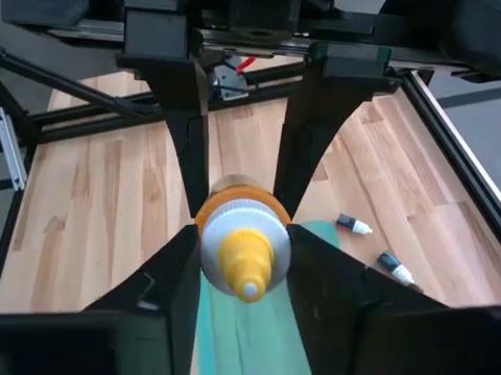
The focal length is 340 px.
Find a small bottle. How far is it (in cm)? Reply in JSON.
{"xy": [347, 222], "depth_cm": 47.9}
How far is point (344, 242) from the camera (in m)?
0.480
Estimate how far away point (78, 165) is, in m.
0.646
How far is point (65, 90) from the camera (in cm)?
59.4
